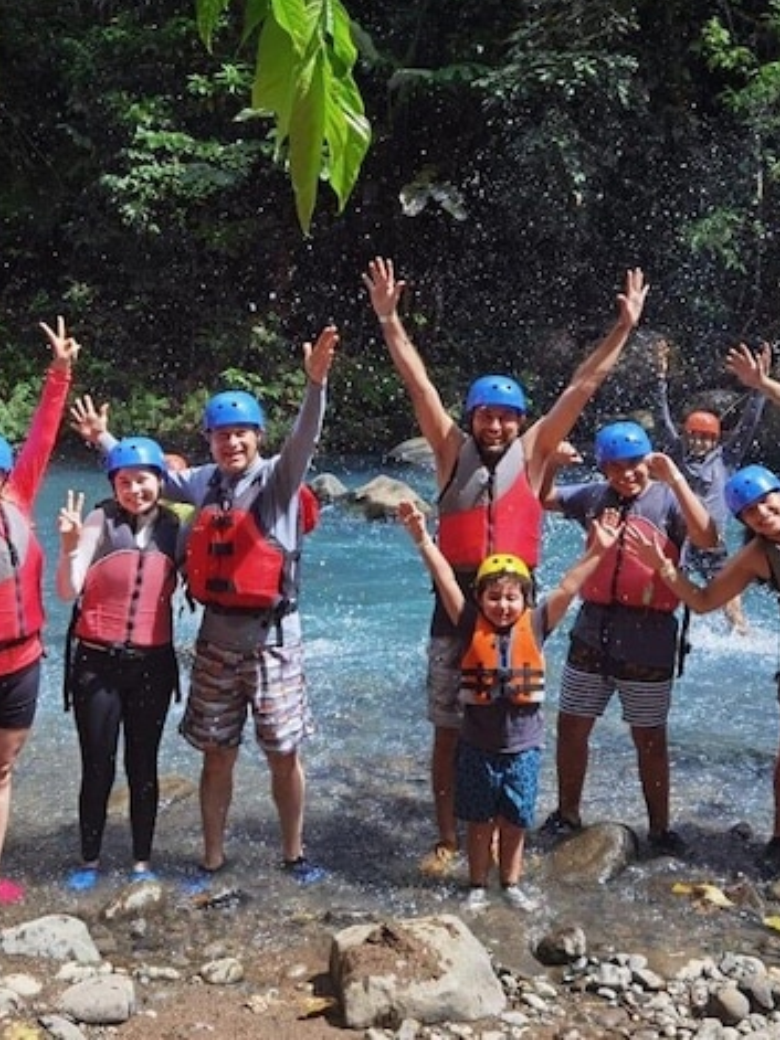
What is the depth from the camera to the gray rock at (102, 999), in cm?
402.0
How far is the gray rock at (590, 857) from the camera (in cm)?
526.6
